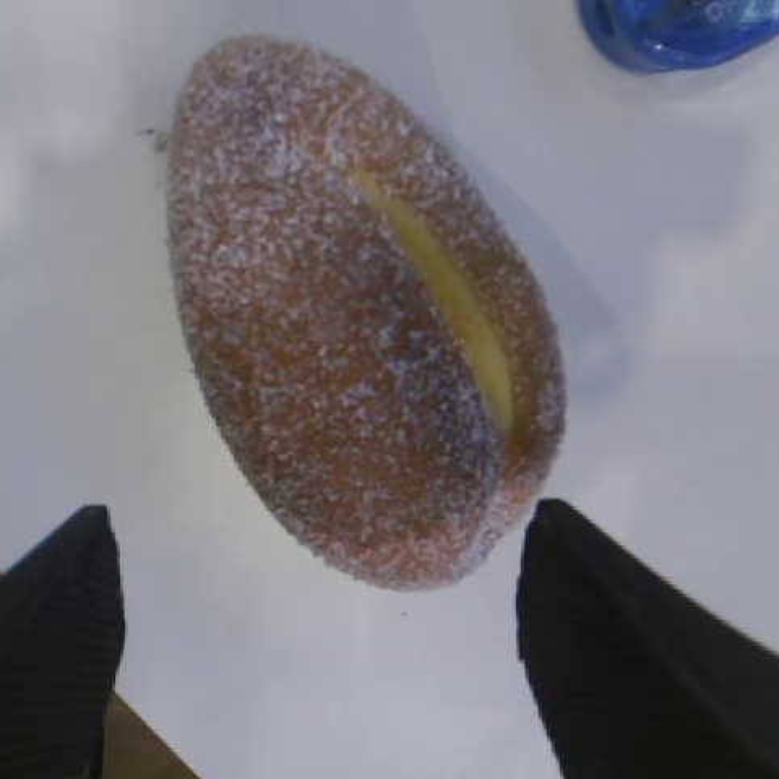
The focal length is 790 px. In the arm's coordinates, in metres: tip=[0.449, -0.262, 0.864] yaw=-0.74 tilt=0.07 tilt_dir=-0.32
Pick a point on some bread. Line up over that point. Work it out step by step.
Bread: at (364, 310)
Spot straight below the gripper: (312, 488)
Offset right in the image ≈ 0.008 m
Offset up in the image ≈ 0.029 m
Image right, in the arm's axes = (cos(yaw), sin(yaw)) = (cos(-0.74), sin(-0.74)) = (0.738, -0.674)
Image up, in the arm's axes = (-sin(yaw), cos(yaw)) = (0.674, 0.738)
Move = offset right × image right + offset up × image up = 0.008 × (0.738, -0.674) + 0.029 × (0.674, 0.738) = (0.025, 0.016) m
New position = tip + move = (0.449, -0.262) + (0.025, 0.016) = (0.474, -0.246) m
Distance to move = √(0.025² + 0.016²) = 0.030 m
Lined up to begin with (within 0.02 m)? 0.030 ≥ 0.02, so no
